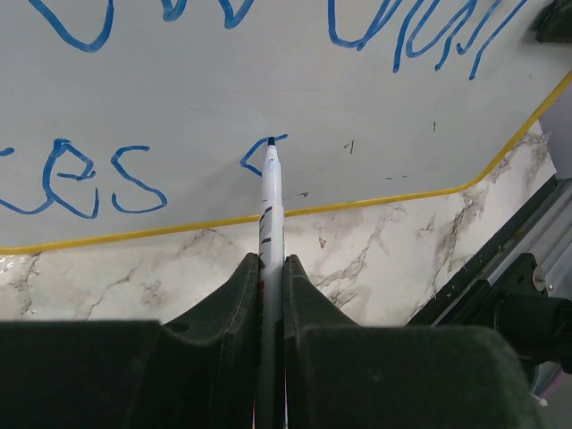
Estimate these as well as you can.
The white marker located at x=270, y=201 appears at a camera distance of 14.3 centimeters.
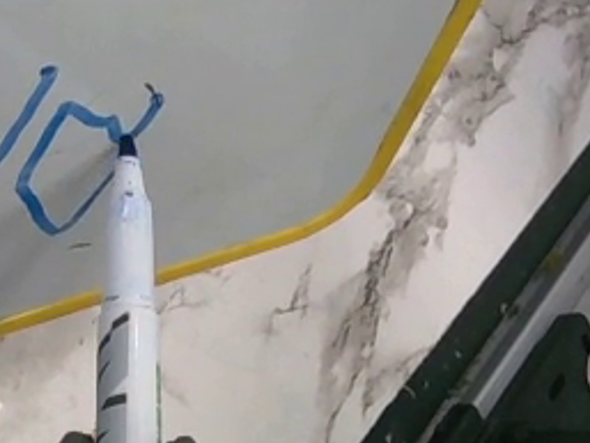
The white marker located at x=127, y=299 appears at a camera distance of 13.8 centimeters.
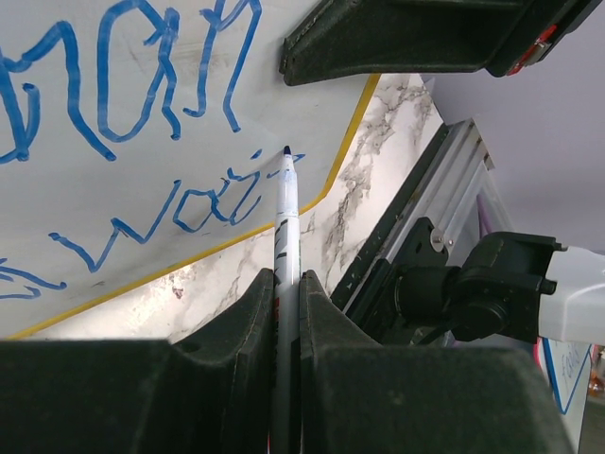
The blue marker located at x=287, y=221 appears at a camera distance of 13.8 centimeters.
